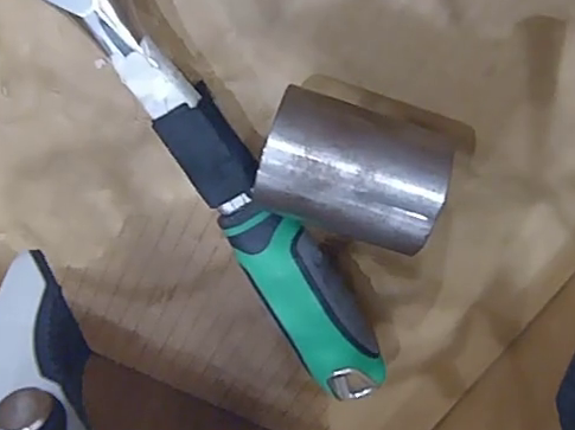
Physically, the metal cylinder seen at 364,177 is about 5.2 cm in length.
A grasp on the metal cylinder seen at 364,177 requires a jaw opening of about 3.7 cm.
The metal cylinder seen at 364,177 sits 15.9 cm from the camera.
